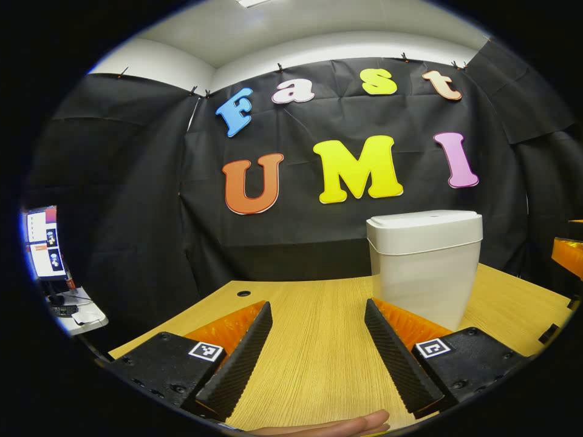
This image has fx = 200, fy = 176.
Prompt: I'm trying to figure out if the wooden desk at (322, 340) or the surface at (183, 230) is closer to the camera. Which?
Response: The wooden desk at (322, 340).

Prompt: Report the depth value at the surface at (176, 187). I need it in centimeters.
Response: 90.6cm.

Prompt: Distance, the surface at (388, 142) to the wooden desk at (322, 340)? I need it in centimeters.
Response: 87.2cm.

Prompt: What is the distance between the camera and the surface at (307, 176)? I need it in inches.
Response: 31.2in.

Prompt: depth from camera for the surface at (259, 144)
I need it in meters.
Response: 0.850m.

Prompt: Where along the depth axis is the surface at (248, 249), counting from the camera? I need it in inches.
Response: 32.5in.

